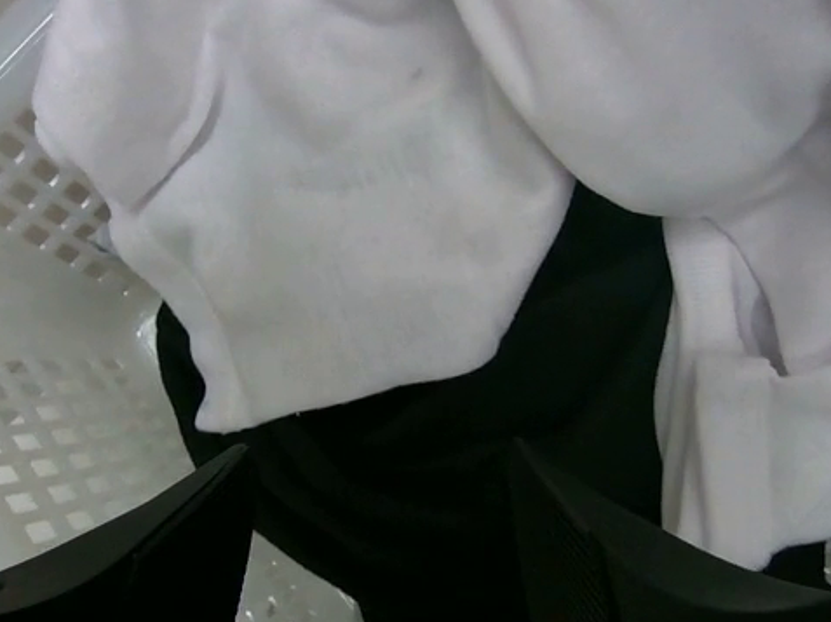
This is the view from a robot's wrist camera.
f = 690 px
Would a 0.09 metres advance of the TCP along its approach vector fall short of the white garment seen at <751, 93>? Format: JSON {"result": false}
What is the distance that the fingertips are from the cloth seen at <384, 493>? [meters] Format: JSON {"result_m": 0.049}
